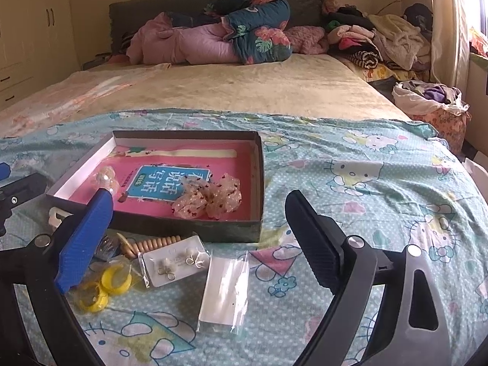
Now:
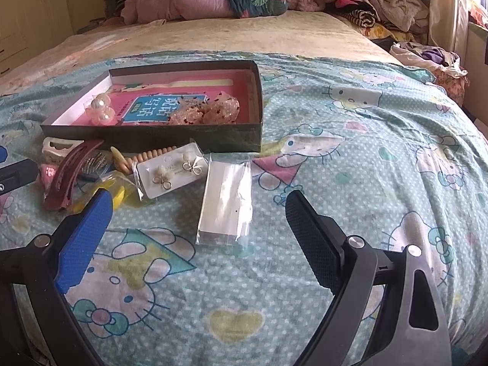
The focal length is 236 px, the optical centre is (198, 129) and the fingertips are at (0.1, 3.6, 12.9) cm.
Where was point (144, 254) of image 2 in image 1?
[150, 334]
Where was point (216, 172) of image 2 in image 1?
[217, 268]
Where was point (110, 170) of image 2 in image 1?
[116, 254]
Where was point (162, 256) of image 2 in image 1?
[166, 337]
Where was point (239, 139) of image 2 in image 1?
[239, 233]
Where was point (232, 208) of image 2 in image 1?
[229, 302]
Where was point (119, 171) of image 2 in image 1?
[126, 257]
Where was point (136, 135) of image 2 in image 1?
[141, 219]
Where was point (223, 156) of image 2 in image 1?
[224, 247]
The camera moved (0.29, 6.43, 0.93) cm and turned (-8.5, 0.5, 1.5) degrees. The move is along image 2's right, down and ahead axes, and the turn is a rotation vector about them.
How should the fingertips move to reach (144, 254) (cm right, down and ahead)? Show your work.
Same point in image 1: (150, 334)
Lens distortion: too large to triangulate
Depth by eye ~ 16.7 cm
Right of the camera ~ -4.4 cm
Down from the camera ~ 10.0 cm
Offset = (right, down, depth) - fingertips = (-4.4, 10.0, 16.7) - (0.1, 3.6, 12.9) = (-4.5, 6.4, 3.8) cm
Is that point where the fingertips would close? no
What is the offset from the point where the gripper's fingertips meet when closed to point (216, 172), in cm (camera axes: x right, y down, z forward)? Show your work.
Same point in image 1: (217, 268)
Lens distortion: too large to triangulate
Depth by eye ~ 20.4 cm
Right of the camera = (x - centre x) * depth / focal length = (216 - 198) * 20.4 / 236 = 1.6 cm
Down from the camera = (y - centre y) * depth / focal length = (172 - 129) * 20.4 / 236 = 3.7 cm
Offset = (right, down, depth) - fingertips = (1.6, 3.7, 20.4) - (0.1, 3.6, 12.9) = (1.5, 0.1, 7.5) cm
Is that point where the fingertips would close? no
